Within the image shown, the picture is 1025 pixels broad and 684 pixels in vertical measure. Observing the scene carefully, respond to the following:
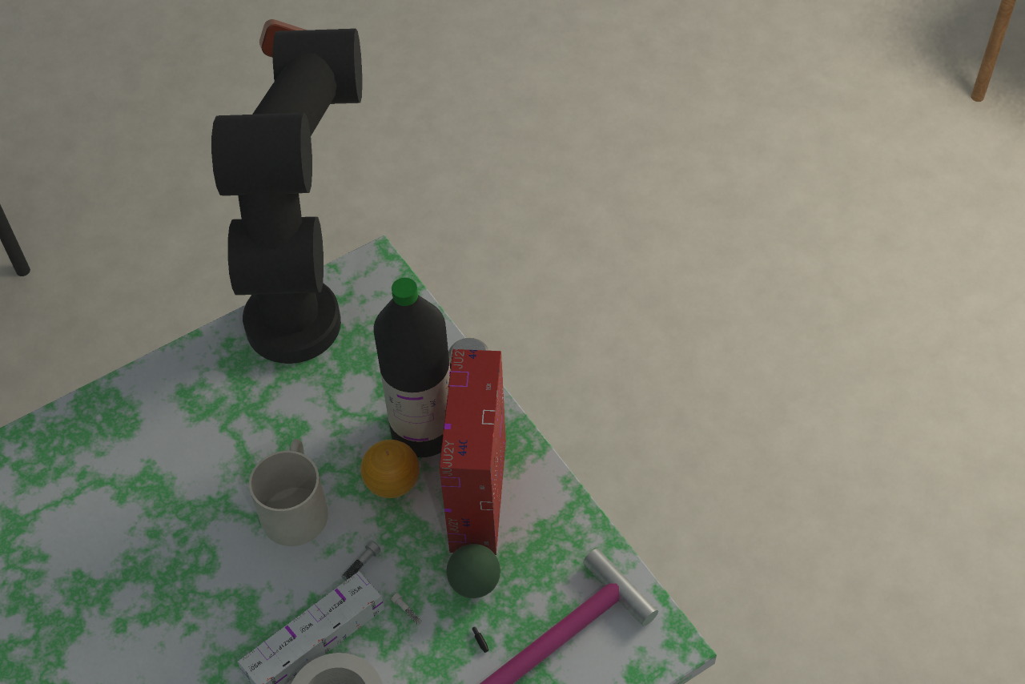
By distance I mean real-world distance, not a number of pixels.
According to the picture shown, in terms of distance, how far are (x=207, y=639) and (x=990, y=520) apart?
4.762 feet

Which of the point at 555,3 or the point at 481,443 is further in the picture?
the point at 555,3

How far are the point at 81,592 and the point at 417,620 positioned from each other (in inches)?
16.88

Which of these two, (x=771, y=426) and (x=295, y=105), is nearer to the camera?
(x=295, y=105)

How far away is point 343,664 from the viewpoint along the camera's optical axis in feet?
5.72

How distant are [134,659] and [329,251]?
1326mm

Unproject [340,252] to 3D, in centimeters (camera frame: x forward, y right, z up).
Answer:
(299.8, -34.8, 18.1)

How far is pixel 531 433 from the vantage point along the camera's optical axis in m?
1.98

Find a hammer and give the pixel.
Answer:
(580, 618)

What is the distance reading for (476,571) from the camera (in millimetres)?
1794

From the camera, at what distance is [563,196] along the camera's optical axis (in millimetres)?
3071

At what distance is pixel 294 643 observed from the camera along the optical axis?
1.77 meters

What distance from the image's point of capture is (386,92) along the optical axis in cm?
326.1

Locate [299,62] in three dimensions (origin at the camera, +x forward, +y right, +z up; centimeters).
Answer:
(199.5, -28.8, 37.6)

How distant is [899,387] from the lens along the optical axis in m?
2.77

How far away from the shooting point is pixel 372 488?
1893mm

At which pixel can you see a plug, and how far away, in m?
(480,640), 1.800 m

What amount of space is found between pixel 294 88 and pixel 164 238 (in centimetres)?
117.6

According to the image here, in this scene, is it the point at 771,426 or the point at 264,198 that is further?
the point at 771,426
